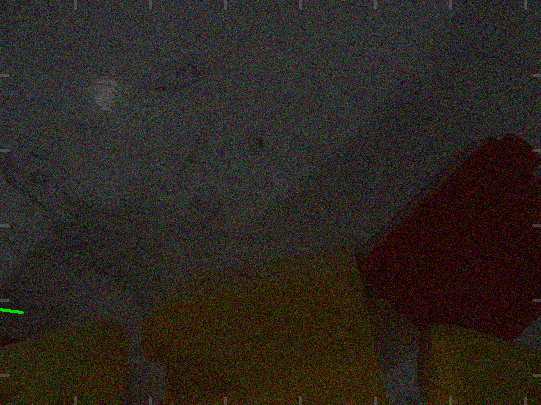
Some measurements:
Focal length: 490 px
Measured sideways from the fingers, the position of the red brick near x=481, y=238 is 41 mm to the right.
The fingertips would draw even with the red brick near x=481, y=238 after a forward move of 12 mm.
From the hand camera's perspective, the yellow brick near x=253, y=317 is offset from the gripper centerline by 10 mm up.
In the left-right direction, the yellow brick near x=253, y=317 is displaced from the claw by 3 mm to the left.
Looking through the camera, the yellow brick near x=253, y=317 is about 86 mm away.
